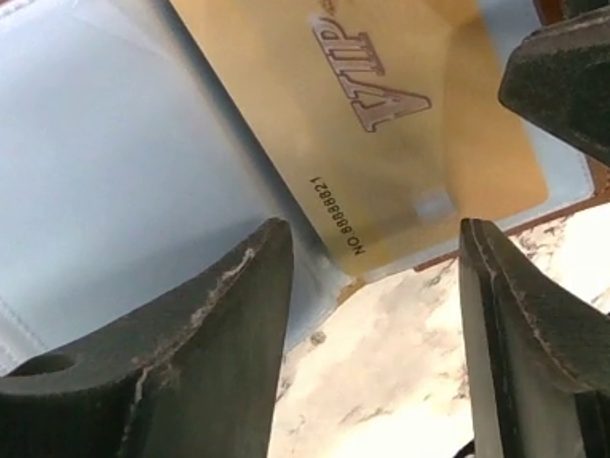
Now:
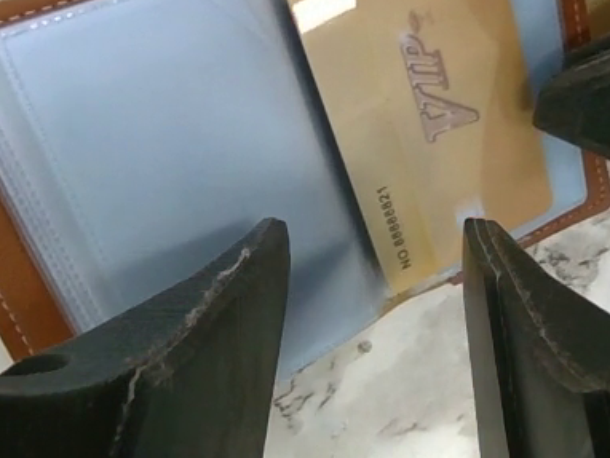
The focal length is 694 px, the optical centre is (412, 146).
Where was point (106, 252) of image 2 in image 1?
[8, 275]
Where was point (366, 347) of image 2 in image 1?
[320, 338]
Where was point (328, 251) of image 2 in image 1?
hidden
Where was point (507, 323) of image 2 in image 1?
on the gripper
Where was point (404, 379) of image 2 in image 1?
[364, 365]
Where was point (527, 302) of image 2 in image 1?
on the gripper
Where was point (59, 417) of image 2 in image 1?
on the gripper
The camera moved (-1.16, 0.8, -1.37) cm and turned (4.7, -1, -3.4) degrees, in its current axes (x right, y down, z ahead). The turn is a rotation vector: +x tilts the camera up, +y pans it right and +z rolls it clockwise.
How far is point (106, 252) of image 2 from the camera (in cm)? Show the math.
Match in image 1: (8, 275)
Lens distortion: small
Corrected for the turn = (8, 275) rotated by (-4.7, 1, 3.4) degrees = (9, 309)
Shift in x = 9 − 106 = -97 px
Pixels from centre = 9 − 412 = -403 px
Depth = (focal length × move right − pixels from centre × move ahead) / shift = (694 × (-1.16) − (-403) × (-1.37)) / (-97) = (-805.04 − 552.11) / (-97) = -1357.15 / (-97) = 14.0 cm
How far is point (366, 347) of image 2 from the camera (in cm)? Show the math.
Match in image 1: (320, 338)
Lens distortion: small
Corrected for the turn = (320, 338) rotated by (-4.7, 1, 3.4) degrees = (317, 395)
Shift in x = 317 − 366 = -49 px
Pixels from centre = 317 − 412 = -95 px
Depth = (focal length × move right − pixels from centre × move ahead) / shift = (694 × (-1.16) − (-95) × (-1.37)) / (-49) = (-805.04 − 130.15) / (-49) = -935.19 / (-49) = 19.1 cm
